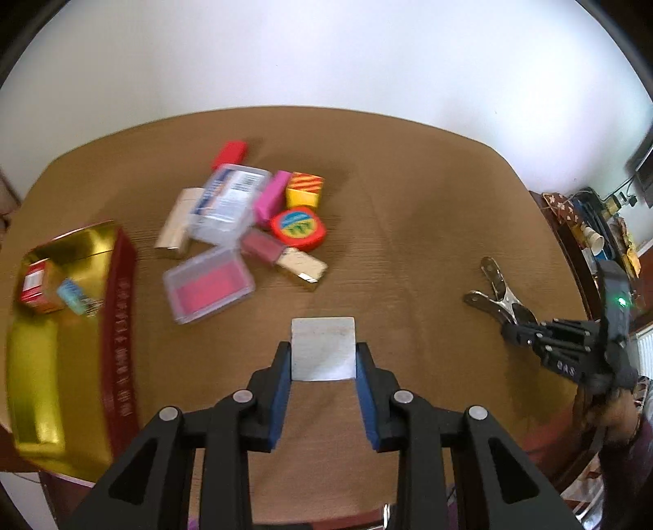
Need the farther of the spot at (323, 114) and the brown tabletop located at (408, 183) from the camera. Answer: The spot at (323, 114)
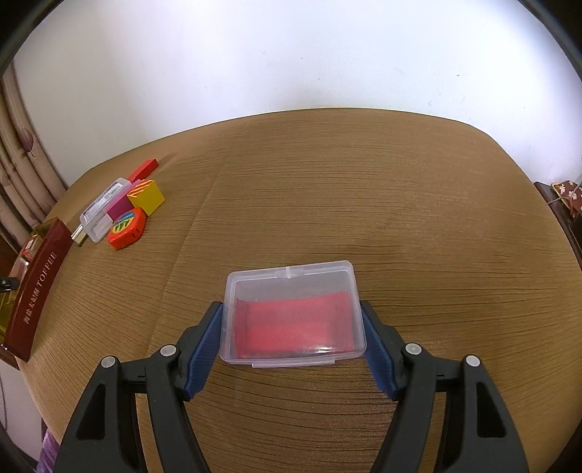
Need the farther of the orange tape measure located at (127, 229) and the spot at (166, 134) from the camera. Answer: The spot at (166, 134)
